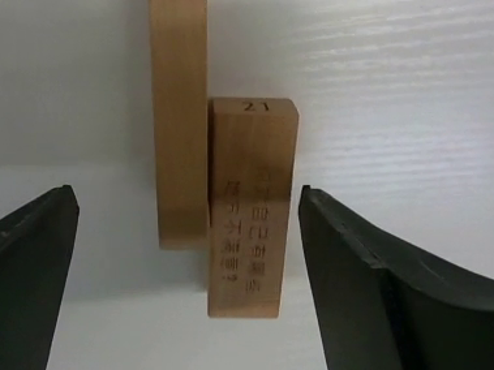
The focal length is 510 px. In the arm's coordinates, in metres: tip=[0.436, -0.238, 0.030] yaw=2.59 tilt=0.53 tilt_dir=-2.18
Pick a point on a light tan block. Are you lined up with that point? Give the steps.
Light tan block: pixel (253, 129)
Spot straight below the gripper: (185, 197)
Offset right in the image ≈ 0.020 m
Offset up in the image ≈ 0.019 m
Image right, in the arm's axes = (cos(yaw), sin(yaw)) = (cos(2.59), sin(2.59)) = (-0.852, 0.524)
Image up, in the arm's axes = (-sin(yaw), cos(yaw)) = (-0.524, -0.852)
Move = offset right × image right + offset up × image up = 0.020 × (-0.852, 0.524) + 0.019 × (-0.524, -0.852) = (-0.027, -0.006) m
Target = tip + move = (0.436, -0.238) + (-0.027, -0.006) = (0.409, -0.244) m
Distance to move = √((-0.027)² + (-0.006)²) = 0.028 m
Lined up (within 0.02 m)? 0.028 ≥ 0.02, so no
